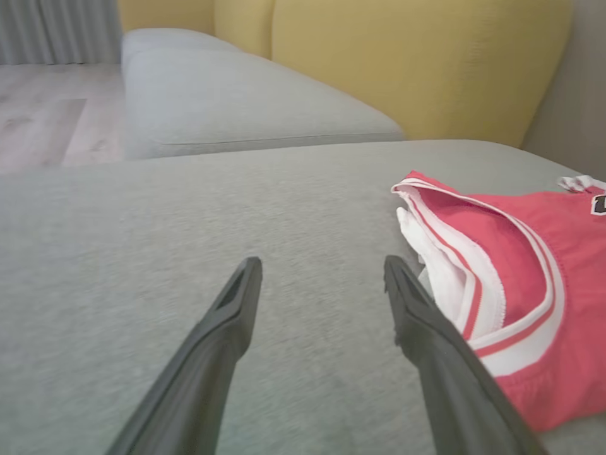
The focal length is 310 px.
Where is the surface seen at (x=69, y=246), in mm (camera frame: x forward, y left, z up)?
(195, 143, -12)

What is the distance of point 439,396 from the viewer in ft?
0.215

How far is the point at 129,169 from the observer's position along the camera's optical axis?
301 mm

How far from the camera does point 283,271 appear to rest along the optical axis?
0.189m

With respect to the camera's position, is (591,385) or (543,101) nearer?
(591,385)

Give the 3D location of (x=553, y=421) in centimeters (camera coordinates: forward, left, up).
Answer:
(12.7, -11.5, -8.9)

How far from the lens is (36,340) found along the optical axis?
0.141m

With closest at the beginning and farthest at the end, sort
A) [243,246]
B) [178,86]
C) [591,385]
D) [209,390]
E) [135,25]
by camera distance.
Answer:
[209,390] < [591,385] < [243,246] < [178,86] < [135,25]

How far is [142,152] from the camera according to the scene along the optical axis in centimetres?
51.9

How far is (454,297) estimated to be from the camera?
16.9cm

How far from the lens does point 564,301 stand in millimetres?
153

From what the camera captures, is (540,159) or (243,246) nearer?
(243,246)

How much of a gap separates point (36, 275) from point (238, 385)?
0.133 meters

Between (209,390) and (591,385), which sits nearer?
(209,390)

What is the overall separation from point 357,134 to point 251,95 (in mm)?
234

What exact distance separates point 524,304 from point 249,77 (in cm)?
83.6

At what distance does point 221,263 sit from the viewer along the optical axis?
190 mm

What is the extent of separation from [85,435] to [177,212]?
5.94 inches

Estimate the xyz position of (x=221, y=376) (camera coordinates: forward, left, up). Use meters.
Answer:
(0.074, 0.020, -0.036)

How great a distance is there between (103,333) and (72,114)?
1.969 meters

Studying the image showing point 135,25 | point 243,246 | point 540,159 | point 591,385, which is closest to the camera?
point 591,385

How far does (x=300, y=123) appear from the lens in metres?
0.596

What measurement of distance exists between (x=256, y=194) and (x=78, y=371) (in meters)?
0.168
